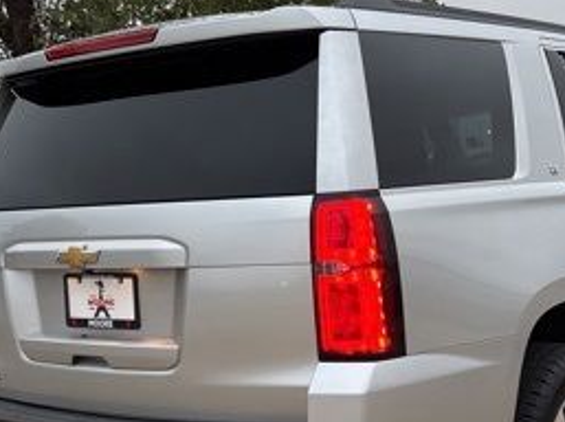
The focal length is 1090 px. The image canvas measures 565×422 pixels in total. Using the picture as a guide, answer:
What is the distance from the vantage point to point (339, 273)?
9.11 ft

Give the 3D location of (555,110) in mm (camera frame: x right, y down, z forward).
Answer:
(931, -342, 3681)

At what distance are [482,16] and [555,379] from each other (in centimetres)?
126

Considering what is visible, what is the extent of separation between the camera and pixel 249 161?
3.03 meters

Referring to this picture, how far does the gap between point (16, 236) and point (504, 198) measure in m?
1.52

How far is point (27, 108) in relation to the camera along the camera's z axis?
150 inches

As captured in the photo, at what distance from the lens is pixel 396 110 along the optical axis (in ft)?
10.1

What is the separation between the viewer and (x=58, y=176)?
350 cm

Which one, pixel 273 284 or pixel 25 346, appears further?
pixel 25 346

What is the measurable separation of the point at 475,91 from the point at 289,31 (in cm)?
70

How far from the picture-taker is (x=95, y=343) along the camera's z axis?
3223mm

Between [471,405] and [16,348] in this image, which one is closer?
[471,405]

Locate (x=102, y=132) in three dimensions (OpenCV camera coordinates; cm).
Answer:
(-55, -24, 344)

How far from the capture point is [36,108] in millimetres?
3773

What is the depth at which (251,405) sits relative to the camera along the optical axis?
291 centimetres

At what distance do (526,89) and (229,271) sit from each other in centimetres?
131

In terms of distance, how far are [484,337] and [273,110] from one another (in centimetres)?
86

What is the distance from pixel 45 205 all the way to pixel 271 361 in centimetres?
102

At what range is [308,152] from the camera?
2925 mm

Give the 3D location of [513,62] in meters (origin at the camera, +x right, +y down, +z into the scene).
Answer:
(0.77, -0.50, 3.62)
